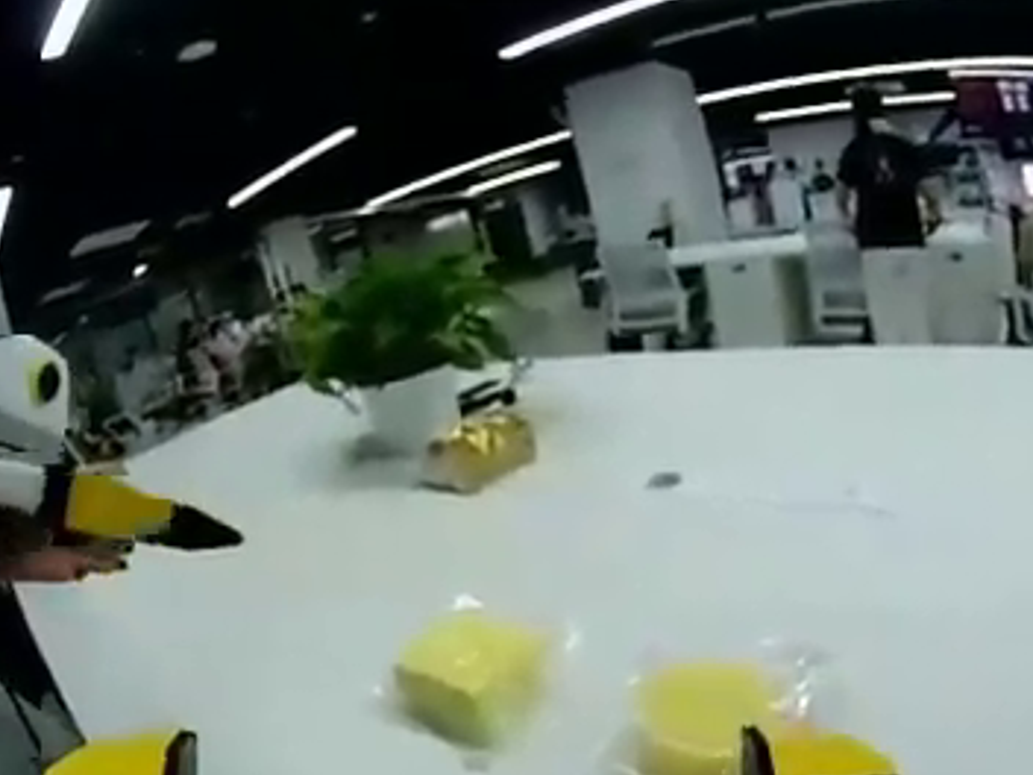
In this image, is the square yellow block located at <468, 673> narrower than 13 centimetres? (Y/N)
Y
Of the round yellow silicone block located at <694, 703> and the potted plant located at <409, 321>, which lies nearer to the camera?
round yellow silicone block
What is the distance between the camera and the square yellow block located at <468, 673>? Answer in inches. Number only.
15.2
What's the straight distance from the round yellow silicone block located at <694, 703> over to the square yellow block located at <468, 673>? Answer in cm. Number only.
14.7
